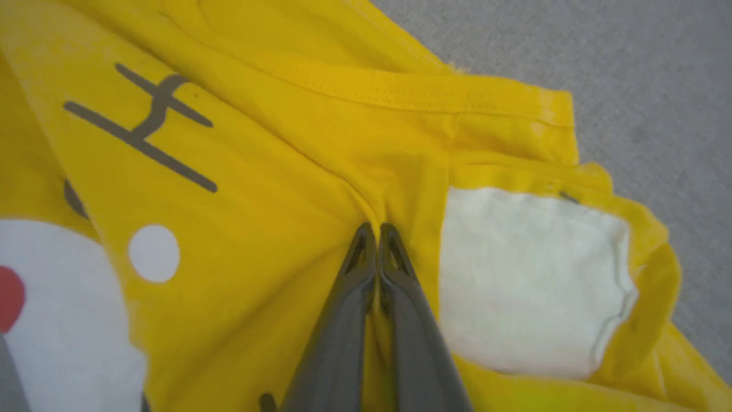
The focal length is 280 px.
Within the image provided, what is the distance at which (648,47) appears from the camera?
119 mm

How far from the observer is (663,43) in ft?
0.391
